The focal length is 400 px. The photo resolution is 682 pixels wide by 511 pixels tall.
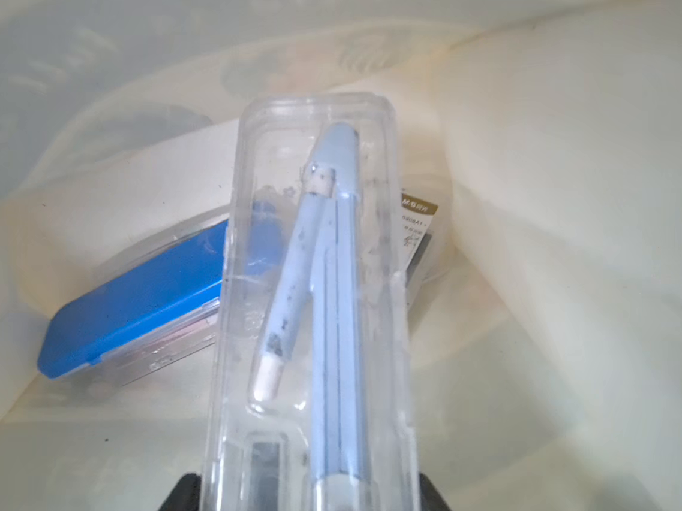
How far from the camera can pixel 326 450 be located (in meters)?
0.07

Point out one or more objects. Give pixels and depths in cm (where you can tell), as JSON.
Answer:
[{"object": "labelled clear pack", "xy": [418, 230]}, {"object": "canvas bag", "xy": [643, 204]}, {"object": "blue case", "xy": [139, 311], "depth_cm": 20.2}]

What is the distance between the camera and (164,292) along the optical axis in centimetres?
20.4

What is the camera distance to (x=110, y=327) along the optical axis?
20.2cm

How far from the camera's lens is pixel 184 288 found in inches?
7.87

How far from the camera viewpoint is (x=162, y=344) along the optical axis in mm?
225

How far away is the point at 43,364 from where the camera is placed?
0.671 feet

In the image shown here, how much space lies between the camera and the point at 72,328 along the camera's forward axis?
21.3 centimetres
